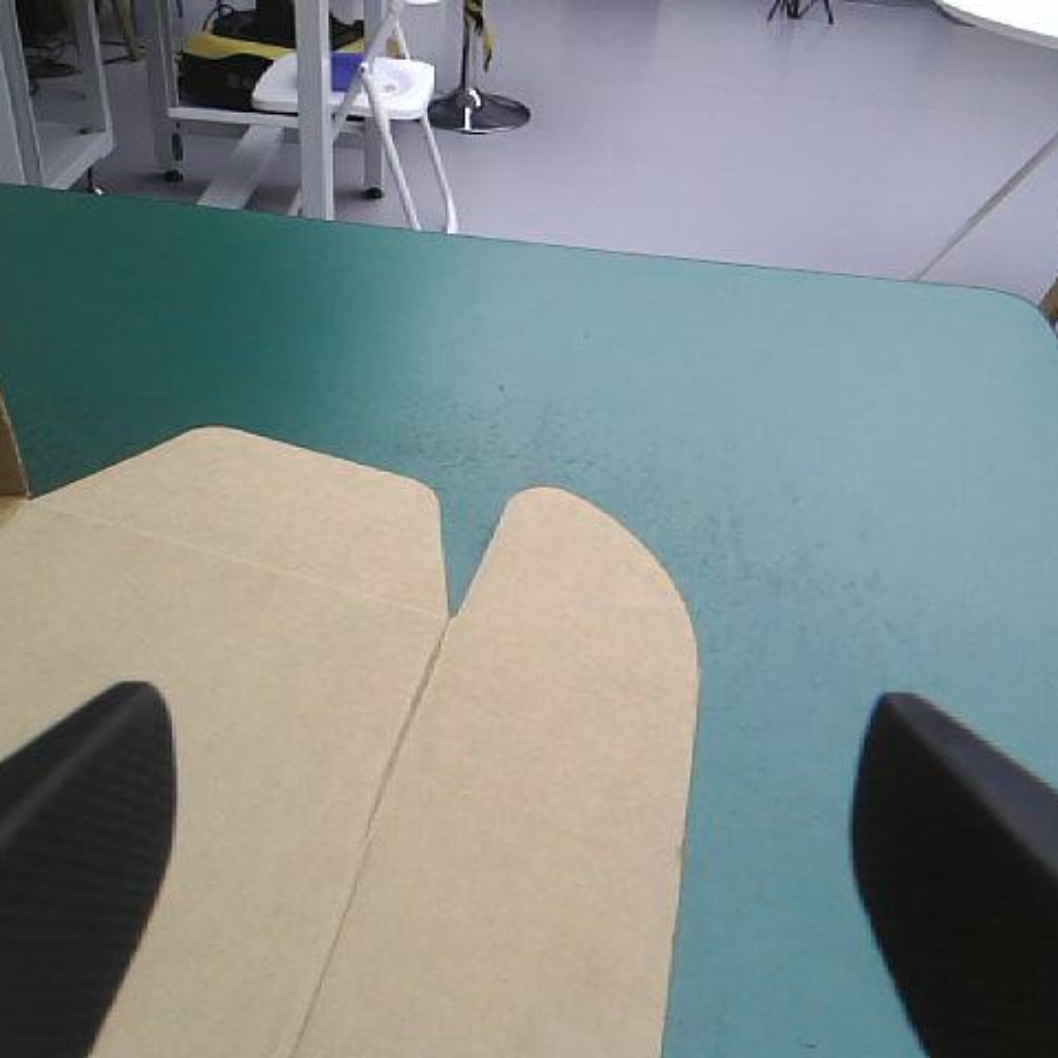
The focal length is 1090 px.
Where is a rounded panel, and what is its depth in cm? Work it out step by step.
Pixel: (530, 748)
Endpoints: (395, 762), (680, 861)
Size in the image = √((680 − 395)² + (861 − 762)²) = 302 px
Actual size ≈ 10.0 cm
Depth = focal length × actual size ÷ size in the image = 1090 × 10.0 ÷ 302 = 36.1 cm
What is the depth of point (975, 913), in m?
0.10
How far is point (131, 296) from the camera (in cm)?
65.2
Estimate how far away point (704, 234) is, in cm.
269.7
